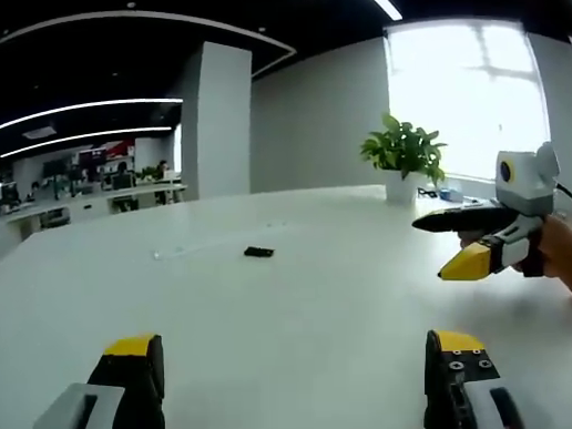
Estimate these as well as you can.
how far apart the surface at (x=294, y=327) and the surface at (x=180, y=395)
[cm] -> 10.5 cm
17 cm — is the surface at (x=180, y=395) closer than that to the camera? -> yes
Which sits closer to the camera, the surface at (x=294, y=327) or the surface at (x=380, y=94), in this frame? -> the surface at (x=294, y=327)
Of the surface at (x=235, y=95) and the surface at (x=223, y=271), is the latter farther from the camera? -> no
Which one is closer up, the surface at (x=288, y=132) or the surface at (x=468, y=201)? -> the surface at (x=468, y=201)
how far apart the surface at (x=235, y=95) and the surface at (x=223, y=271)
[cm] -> 285.2 cm
